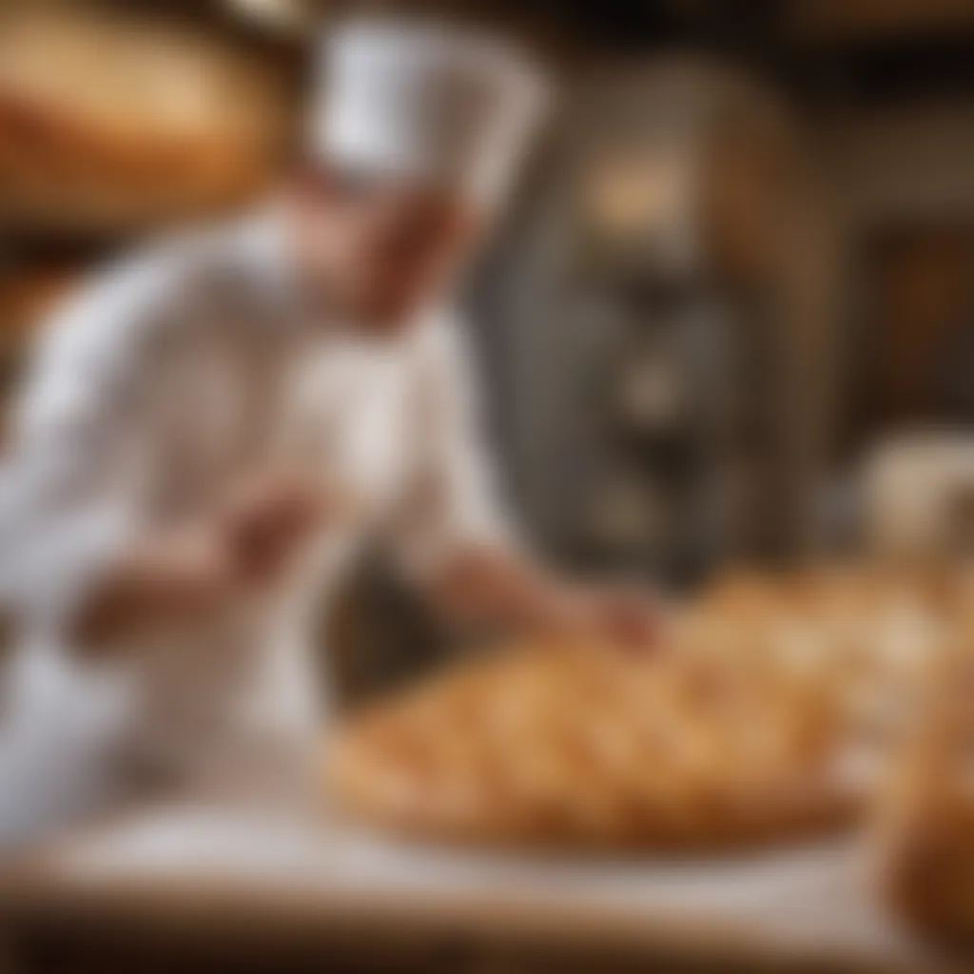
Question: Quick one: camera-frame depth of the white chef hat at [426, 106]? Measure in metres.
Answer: Roughly 2.910m

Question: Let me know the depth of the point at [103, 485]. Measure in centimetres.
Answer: Roughly 281.8cm

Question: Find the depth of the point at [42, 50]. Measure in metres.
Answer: Roughly 2.702m

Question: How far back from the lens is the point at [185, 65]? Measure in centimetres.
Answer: Roughly 273.2cm

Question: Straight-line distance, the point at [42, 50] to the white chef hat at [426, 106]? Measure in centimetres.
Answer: Roughly 45.2cm

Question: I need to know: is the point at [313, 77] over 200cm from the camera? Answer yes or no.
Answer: Yes

